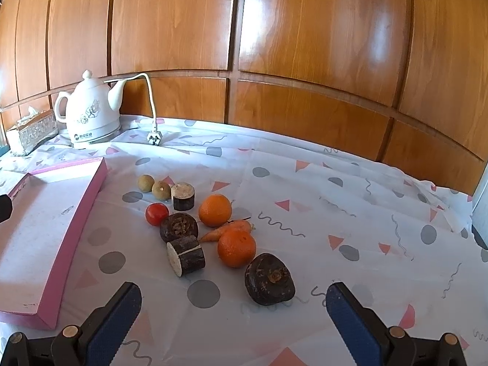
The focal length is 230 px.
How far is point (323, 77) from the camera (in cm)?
38.5
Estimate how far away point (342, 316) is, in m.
0.086
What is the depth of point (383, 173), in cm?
43.1
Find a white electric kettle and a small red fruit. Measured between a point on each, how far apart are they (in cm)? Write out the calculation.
White electric kettle: at (92, 110), depth: about 41.1 cm
Small red fruit: at (157, 211), depth: about 25.1 cm
Difference in the image plane: about 34.3 cm
Depth difference = 41.1 - 25.1 = 16.0 cm
Distance = sqrt(difference in the image plane^2 + depth difference^2) = sqrt(34.3^2 + 16.0^2) = 37.8 cm
